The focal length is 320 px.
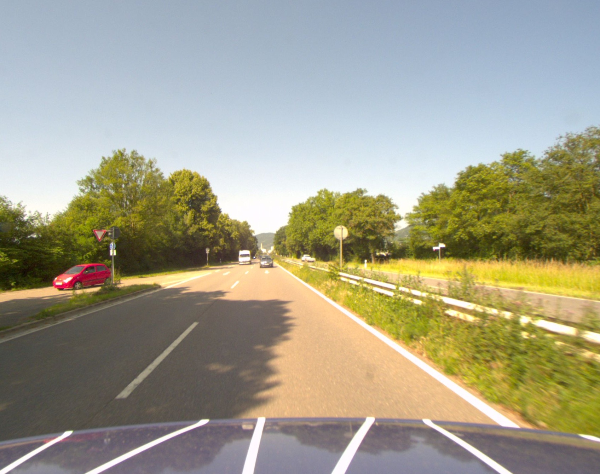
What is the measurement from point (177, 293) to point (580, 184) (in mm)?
29767

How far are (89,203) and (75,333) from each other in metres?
26.8

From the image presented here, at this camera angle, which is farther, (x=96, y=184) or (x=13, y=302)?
(x=96, y=184)

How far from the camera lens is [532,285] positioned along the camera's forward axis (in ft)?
60.3

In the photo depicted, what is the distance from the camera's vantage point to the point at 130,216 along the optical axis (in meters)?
31.7

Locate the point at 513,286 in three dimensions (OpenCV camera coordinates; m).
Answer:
(10.40, 2.55, 17.36)

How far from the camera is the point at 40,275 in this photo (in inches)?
820

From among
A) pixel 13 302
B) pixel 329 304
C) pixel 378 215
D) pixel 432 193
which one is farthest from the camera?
pixel 378 215

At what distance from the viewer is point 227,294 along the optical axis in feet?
43.9

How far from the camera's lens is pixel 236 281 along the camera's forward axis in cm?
1987

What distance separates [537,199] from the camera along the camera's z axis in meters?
30.5

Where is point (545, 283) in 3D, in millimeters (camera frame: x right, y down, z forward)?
(12010, 2378, 17579)

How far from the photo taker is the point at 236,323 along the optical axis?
775 centimetres

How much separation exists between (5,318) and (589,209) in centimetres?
3773

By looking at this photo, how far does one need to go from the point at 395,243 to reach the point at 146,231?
5149 centimetres

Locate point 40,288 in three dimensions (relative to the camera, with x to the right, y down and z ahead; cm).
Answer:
(-1766, 345, 1959)

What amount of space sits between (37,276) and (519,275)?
3096 centimetres

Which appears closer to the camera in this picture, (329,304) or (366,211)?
(329,304)

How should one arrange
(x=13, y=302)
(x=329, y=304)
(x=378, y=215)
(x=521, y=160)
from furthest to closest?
(x=378, y=215) → (x=521, y=160) → (x=13, y=302) → (x=329, y=304)

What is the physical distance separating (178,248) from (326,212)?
138 ft

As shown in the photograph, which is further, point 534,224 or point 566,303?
point 534,224

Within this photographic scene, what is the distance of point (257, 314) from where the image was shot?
887 centimetres

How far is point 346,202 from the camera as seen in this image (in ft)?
203
